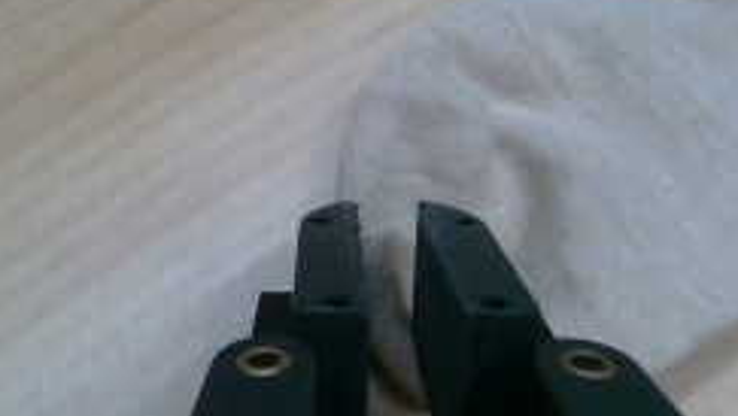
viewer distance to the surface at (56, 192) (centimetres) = 12.2
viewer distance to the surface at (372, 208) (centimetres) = 10.7
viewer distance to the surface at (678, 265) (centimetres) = 10.4
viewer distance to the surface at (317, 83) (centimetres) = 14.0
